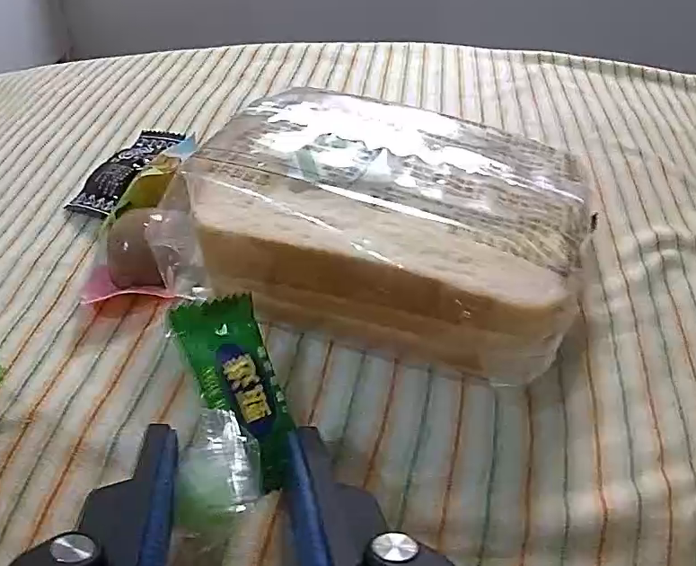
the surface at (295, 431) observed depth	113 mm.
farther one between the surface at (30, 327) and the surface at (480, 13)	The surface at (480, 13).
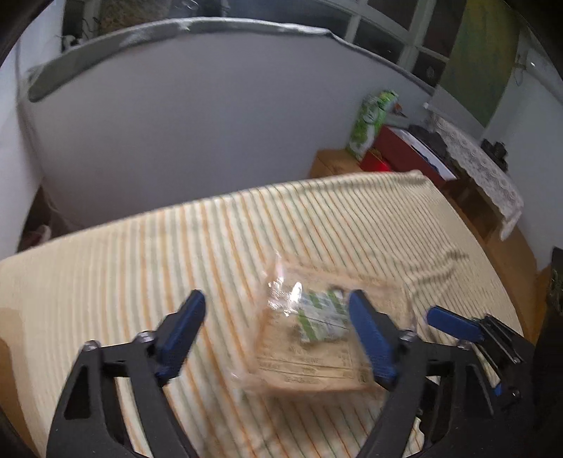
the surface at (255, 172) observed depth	745 mm.
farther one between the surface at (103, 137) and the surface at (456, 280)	The surface at (103, 137).
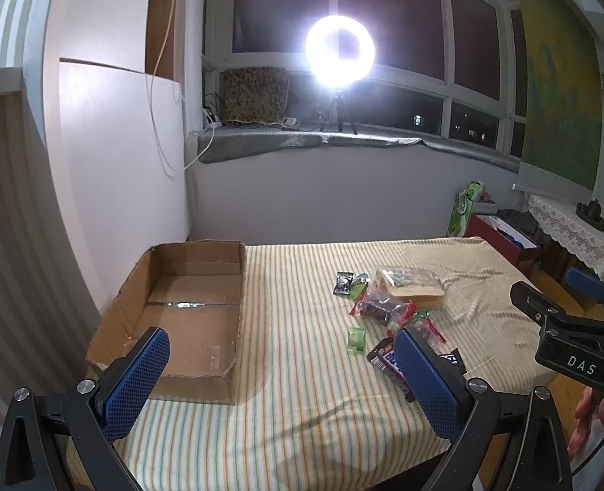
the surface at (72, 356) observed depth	322 mm.
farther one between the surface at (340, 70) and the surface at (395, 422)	The surface at (340, 70).
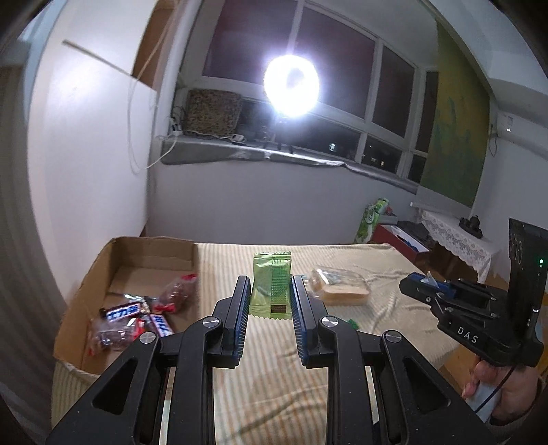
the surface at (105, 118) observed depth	277 mm.
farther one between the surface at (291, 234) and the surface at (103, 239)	The surface at (291, 234).
